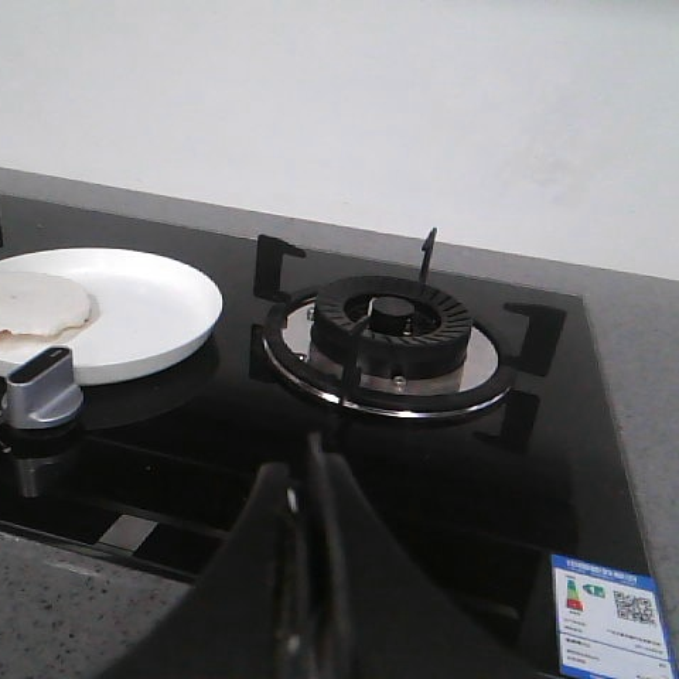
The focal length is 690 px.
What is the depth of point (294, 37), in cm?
68.6
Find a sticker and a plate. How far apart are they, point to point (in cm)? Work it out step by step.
Sticker: pixel (611, 633), depth: about 29.4 cm
Plate: pixel (156, 304), depth: about 51.9 cm
Gap in the image plane: about 27.5 cm
Depth gap = 51.9 - 29.4 = 22.5 cm
Total distance = sqrt(gap in the image plane^2 + depth gap^2) = sqrt(27.5^2 + 22.5^2) = 35.5 cm
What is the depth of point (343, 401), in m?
0.427
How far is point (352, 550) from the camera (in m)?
0.079
